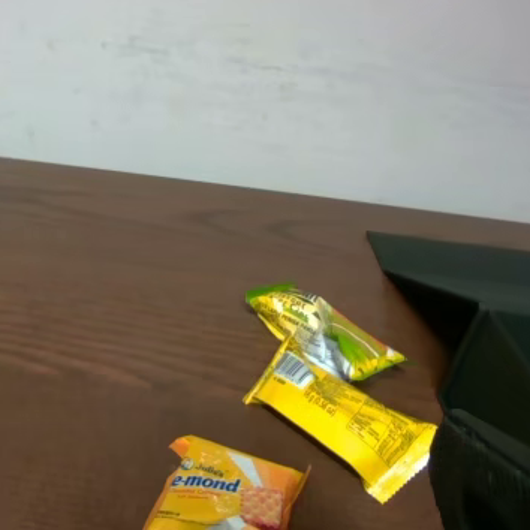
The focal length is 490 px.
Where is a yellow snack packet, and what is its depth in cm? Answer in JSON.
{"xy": [373, 434], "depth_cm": 27.2}
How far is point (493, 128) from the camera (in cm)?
57.6
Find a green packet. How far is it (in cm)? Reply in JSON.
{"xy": [343, 349], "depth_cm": 33.0}
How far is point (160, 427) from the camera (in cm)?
29.8
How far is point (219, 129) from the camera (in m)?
0.608
